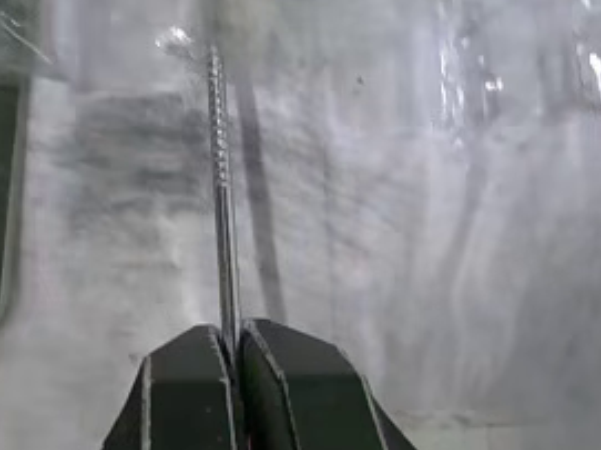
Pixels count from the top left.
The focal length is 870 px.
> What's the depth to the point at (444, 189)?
131 mm or so.
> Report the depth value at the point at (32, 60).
It's 118 mm away.
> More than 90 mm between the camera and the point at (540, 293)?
yes
